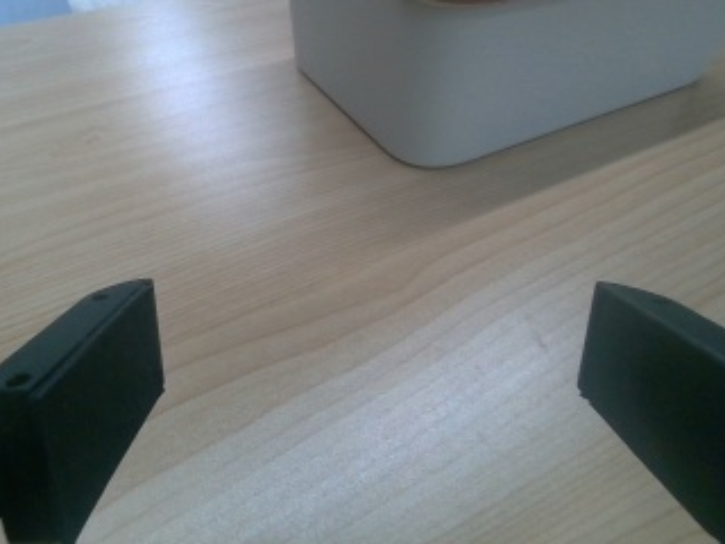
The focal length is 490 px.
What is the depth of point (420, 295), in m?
0.201
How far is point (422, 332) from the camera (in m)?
0.189
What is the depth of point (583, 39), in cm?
23.2
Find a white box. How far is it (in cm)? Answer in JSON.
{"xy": [461, 75], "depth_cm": 21.4}
